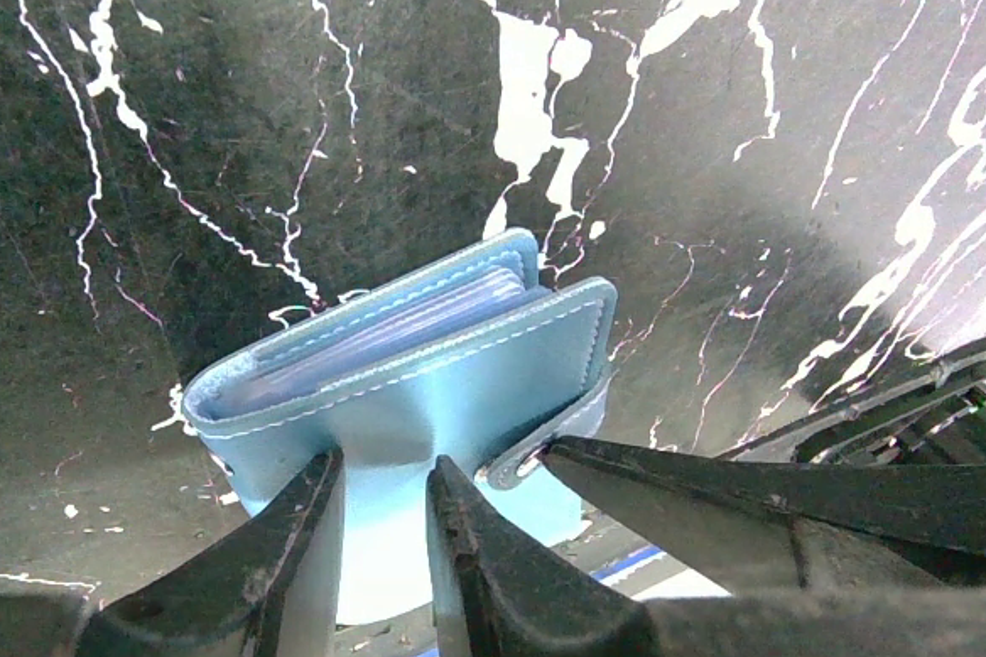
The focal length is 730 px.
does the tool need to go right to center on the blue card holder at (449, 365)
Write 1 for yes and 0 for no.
1
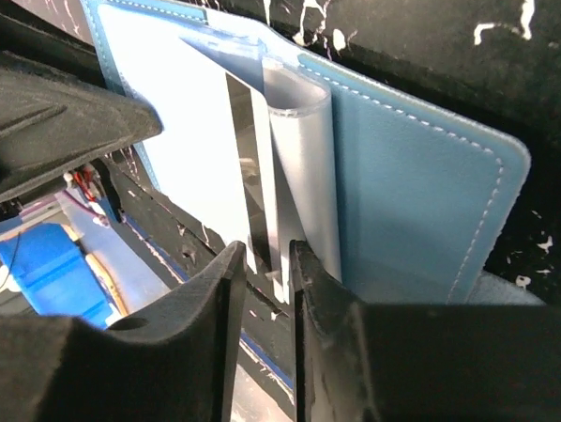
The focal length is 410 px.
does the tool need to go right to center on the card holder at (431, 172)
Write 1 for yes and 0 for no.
1
